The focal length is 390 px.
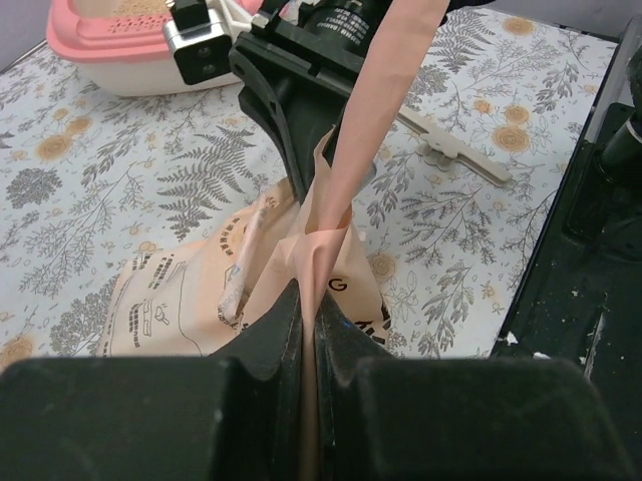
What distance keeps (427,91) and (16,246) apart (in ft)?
1.608

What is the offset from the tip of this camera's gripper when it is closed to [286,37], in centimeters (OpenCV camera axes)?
(-1.4, -13.7, 7.6)

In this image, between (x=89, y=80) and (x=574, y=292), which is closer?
(x=574, y=292)

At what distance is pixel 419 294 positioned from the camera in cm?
35.0

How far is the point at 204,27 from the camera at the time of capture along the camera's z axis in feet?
0.831

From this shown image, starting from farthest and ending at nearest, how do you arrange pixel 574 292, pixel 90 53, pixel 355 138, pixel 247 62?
pixel 90 53 → pixel 574 292 → pixel 247 62 → pixel 355 138

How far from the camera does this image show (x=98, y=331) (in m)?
0.349

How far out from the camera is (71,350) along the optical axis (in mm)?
341

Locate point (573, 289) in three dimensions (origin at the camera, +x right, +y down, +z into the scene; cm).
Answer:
(23.3, 4.0, 34.8)

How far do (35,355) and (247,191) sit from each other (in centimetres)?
24.3

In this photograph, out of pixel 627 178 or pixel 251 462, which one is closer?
pixel 251 462

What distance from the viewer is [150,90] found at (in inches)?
18.88

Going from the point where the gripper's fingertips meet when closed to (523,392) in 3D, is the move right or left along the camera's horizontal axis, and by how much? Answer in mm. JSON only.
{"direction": "right", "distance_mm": 18}

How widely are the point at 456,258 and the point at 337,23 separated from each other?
0.750ft

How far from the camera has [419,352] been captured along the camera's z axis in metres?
0.325

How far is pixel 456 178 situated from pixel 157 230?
314mm

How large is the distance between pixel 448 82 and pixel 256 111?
318 mm

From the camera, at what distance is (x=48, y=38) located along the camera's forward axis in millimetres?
434

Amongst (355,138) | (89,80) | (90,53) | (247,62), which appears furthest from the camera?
(89,80)

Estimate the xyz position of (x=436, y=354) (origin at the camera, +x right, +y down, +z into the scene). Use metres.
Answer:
(0.102, 0.091, 0.323)

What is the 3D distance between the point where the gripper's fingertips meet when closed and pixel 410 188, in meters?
0.288

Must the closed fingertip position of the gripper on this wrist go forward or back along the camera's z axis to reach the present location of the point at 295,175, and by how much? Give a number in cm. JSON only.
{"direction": "forward", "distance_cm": 7.9}

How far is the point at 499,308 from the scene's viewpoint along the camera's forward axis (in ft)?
1.116

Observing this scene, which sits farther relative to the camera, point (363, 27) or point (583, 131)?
point (583, 131)

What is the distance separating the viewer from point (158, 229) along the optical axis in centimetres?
39.8

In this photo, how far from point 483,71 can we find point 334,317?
0.502 metres

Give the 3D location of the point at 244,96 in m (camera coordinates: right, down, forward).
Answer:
(-0.048, -0.103, 0.274)
